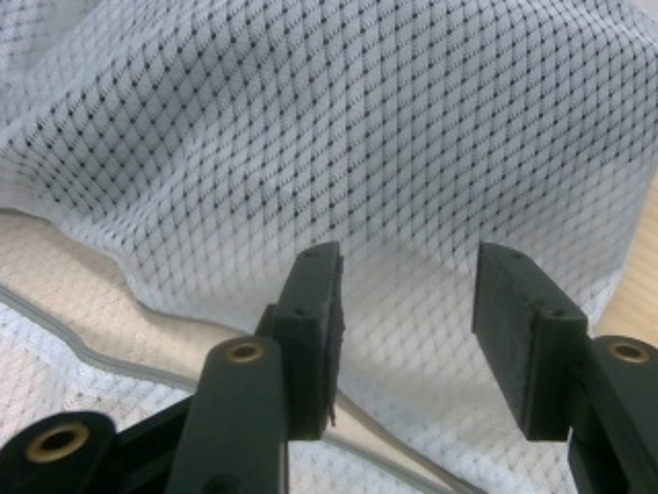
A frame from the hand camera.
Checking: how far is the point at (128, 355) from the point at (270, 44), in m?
~0.14 meters
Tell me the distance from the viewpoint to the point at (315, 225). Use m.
~0.18 meters
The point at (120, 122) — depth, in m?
~0.18 meters
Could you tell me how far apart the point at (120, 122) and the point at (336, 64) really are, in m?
~0.09 meters
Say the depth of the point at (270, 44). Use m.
~0.16 meters
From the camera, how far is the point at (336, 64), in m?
~0.16 meters
